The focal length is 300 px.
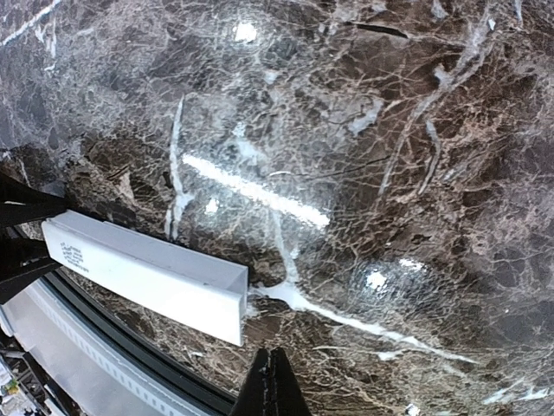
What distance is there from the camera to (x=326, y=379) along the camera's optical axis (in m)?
0.144

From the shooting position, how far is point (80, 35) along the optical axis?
0.130 meters

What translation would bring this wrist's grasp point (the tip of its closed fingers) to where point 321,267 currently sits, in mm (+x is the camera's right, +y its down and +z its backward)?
(22, -27, -28)

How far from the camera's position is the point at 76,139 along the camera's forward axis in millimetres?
157

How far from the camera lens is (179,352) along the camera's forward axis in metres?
0.189

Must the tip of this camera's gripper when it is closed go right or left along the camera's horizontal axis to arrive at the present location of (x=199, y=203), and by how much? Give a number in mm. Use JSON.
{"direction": "left", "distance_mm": 32}

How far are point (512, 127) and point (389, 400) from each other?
0.149 meters

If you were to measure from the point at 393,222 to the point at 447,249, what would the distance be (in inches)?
0.96

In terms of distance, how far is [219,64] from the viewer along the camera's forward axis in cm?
10.8

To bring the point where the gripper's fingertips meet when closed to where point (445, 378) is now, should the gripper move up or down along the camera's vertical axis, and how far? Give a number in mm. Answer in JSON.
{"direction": "down", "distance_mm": 34}

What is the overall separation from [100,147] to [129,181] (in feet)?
0.096

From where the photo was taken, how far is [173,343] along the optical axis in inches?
7.38

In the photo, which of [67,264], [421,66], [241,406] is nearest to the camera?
[241,406]

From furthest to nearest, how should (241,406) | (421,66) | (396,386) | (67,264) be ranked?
1. (67,264)
2. (396,386)
3. (421,66)
4. (241,406)

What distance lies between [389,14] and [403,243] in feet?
0.271

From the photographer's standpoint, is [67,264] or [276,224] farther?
[67,264]

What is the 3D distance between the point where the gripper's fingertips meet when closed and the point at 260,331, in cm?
5.7

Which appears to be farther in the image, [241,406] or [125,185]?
[125,185]

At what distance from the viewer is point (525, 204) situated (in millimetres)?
80

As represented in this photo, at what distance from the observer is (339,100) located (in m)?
0.096

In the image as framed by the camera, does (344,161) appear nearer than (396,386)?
Yes

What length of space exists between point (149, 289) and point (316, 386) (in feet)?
0.355

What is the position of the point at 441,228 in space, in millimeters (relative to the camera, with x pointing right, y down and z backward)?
(63, 7, -97)

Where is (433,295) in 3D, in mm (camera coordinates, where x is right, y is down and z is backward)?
(67, 35, -106)

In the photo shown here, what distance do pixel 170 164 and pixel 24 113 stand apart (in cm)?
17.1

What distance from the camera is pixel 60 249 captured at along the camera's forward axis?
0.155m

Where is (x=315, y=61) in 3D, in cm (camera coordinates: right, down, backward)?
(1.6, -5.2, -9.4)
